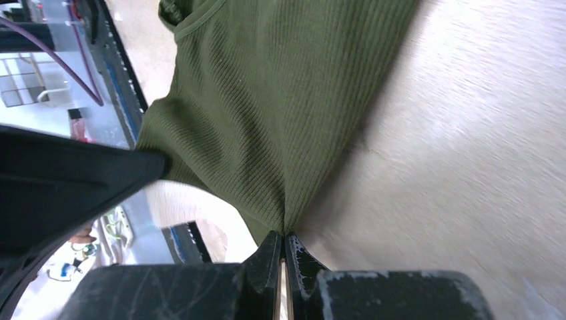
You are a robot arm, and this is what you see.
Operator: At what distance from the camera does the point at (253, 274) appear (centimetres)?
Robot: 8.2 cm
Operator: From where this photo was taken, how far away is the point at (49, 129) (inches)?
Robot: 86.1 in
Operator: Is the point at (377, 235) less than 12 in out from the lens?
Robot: yes
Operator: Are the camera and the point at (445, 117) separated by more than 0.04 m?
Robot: yes
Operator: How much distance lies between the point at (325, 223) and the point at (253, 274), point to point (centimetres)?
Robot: 8.1 cm
